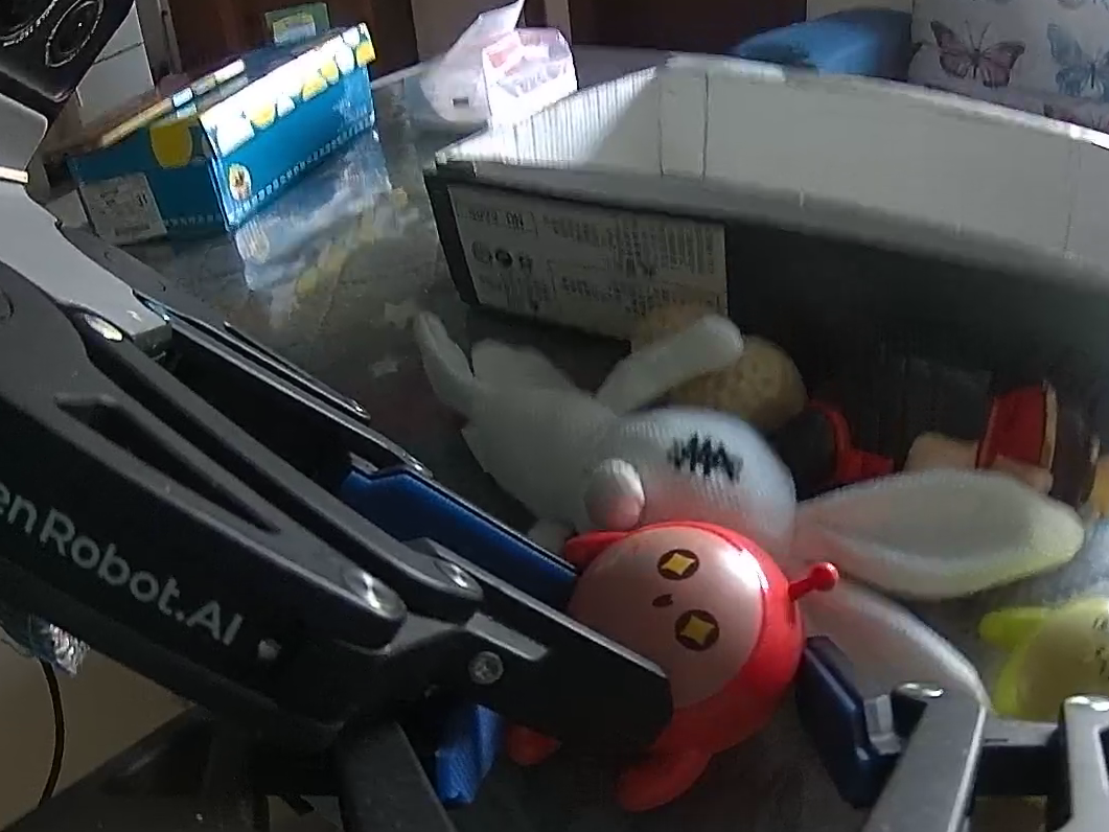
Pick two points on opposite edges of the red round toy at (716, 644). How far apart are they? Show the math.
Real size ≈ 4.0 cm
Endpoints: (684, 523), (741, 740)
Size in pixels = √((741 - 684)² + (740 - 523)²) = 224 px
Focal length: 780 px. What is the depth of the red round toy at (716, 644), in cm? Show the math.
Distance from the camera = focal length × real size / size in pixels = 780 × 4.0 / 224 = 13.9 cm
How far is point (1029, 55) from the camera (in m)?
1.340
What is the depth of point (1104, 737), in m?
0.079
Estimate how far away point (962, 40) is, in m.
1.411
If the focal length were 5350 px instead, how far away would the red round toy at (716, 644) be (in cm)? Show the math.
Distance from the camera = focal length × real size / size in pixels = 5350 × 4.0 / 224 = 95.5 cm
